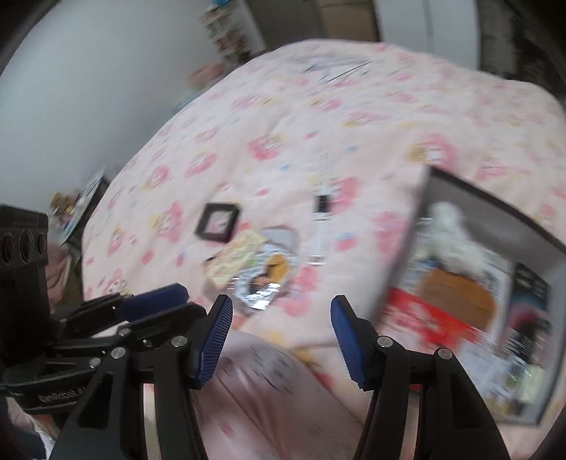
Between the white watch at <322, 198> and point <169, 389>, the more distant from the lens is the white watch at <322, 198>.
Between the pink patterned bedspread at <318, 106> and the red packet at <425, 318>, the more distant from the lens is the pink patterned bedspread.
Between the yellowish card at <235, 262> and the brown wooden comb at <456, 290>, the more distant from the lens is the yellowish card.
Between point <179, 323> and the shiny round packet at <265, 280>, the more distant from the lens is the shiny round packet at <265, 280>.
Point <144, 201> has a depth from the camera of 48.2 cm.
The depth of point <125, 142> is 135.7 cm.
